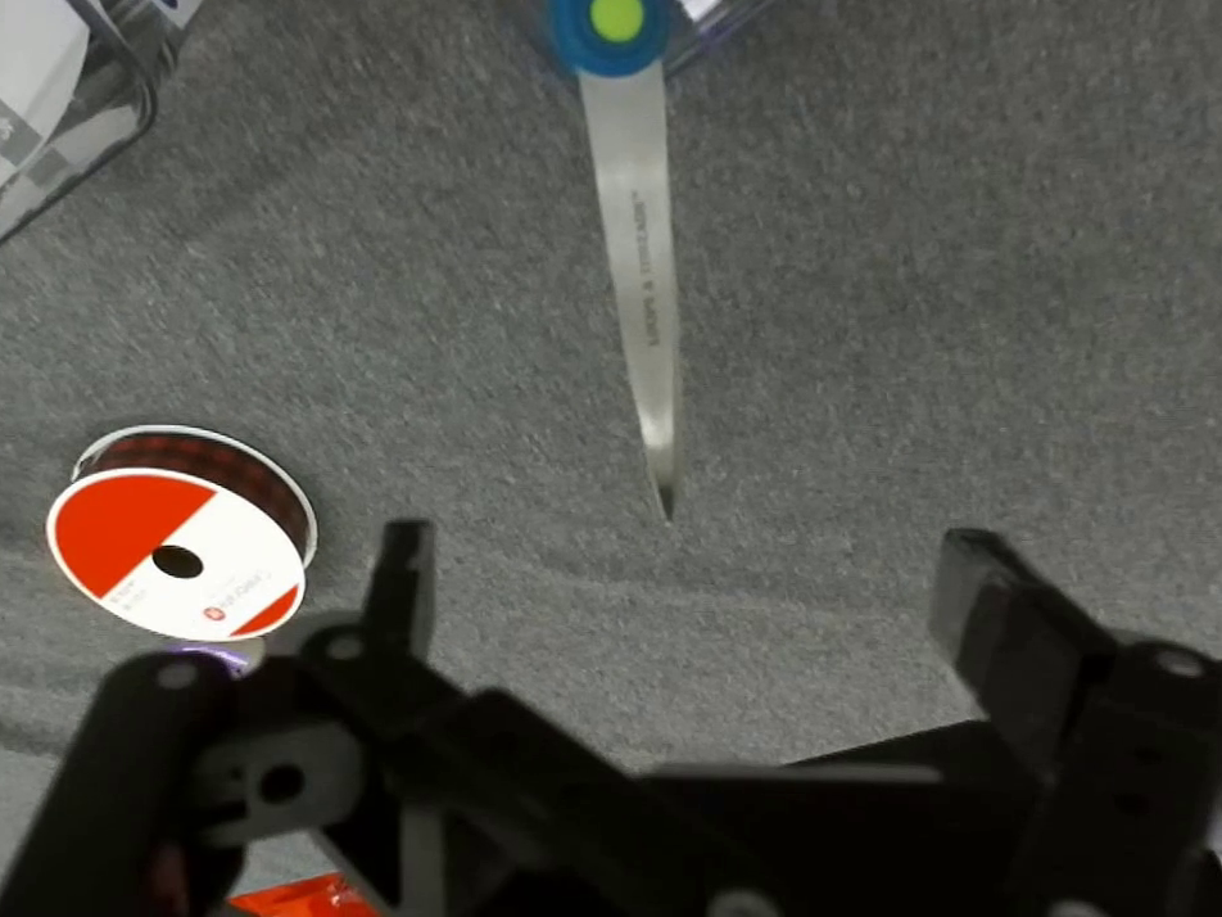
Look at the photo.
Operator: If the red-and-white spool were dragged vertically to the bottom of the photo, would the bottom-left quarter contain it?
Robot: yes
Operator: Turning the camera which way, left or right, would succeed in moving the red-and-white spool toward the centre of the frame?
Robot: left
